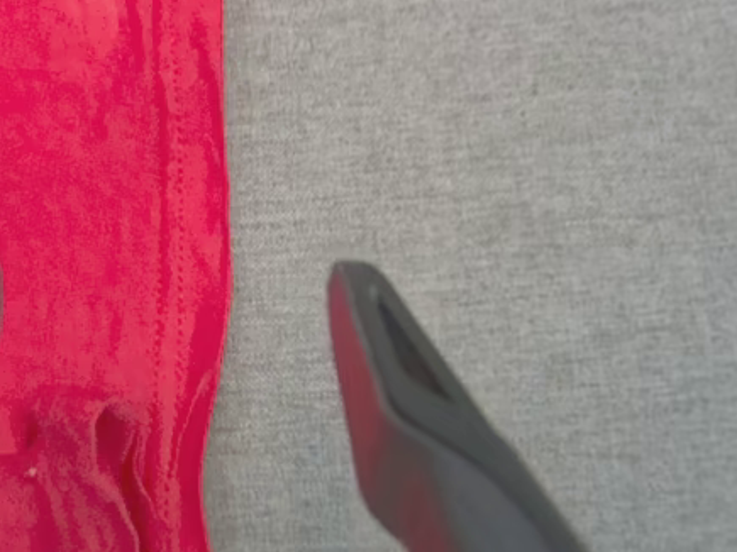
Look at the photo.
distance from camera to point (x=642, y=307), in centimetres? Around 19.8 cm.
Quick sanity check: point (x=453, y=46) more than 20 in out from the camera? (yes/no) No
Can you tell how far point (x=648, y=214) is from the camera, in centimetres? 20.2 cm, roughly.
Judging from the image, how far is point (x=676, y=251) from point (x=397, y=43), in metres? The distance is about 0.075 m.
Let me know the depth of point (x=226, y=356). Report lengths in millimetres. Looks like 183 mm.
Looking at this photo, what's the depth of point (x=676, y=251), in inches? Roughly 7.9 in from the viewpoint.
